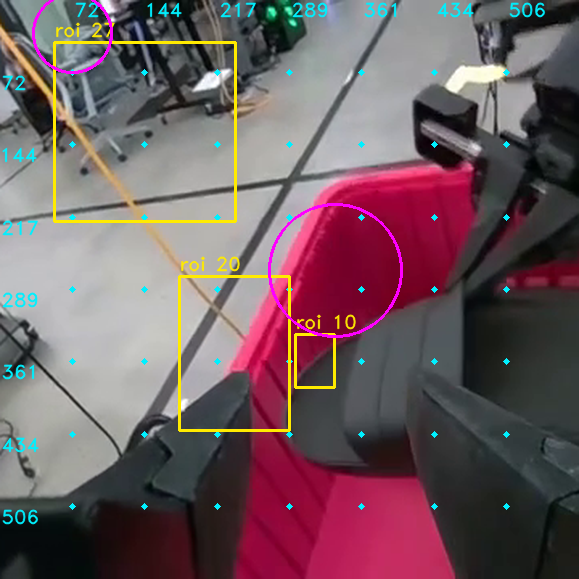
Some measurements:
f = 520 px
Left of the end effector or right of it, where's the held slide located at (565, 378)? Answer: right
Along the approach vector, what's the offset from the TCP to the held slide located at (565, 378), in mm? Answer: 125
